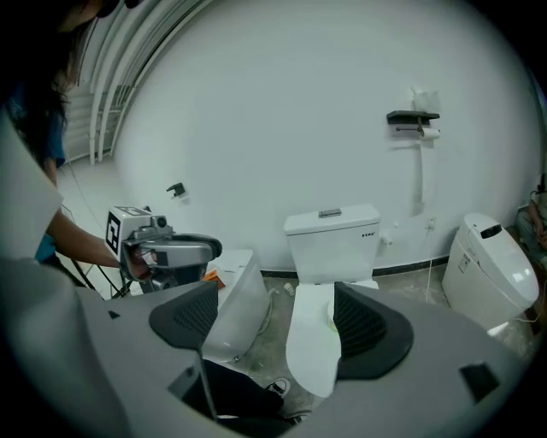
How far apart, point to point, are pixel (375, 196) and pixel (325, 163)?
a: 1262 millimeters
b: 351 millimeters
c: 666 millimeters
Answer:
b
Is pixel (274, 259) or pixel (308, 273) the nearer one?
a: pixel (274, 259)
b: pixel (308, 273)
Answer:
b
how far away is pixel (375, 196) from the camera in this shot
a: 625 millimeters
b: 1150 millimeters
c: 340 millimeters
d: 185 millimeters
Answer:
a
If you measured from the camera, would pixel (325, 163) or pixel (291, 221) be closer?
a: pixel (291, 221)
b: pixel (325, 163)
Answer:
a
